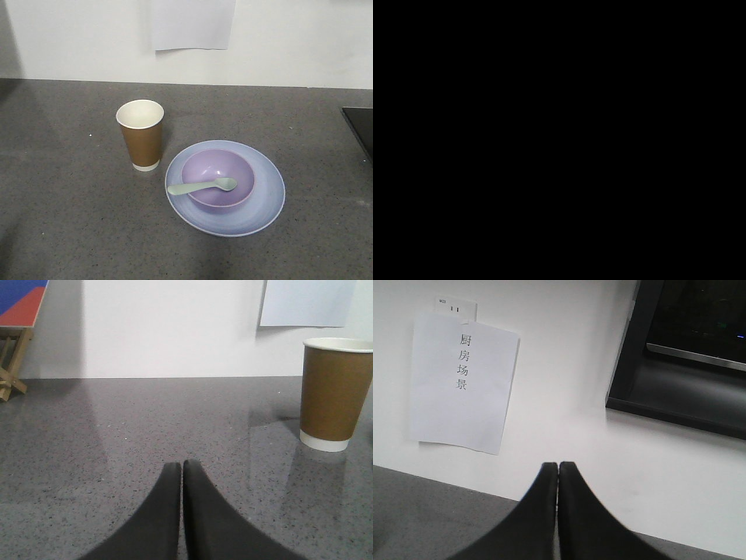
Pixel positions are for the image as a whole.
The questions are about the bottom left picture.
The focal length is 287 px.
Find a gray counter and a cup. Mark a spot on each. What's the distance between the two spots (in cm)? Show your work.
Gray counter: at (146, 426), depth: about 40.6 cm
Cup: at (335, 394), depth: about 33.1 cm
Gap in the image plane: about 22.9 cm
Depth gap = 40.6 - 33.1 = 7.5 cm
Straight-line distance = sqrt(gap in the image plane^2 + depth gap^2) = sqrt(22.9^2 + 7.5^2) = 24.1 cm
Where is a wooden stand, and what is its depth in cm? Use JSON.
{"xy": [12, 361], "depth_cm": 52.8}
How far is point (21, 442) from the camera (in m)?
0.363
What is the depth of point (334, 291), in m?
0.613
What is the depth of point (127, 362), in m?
0.665
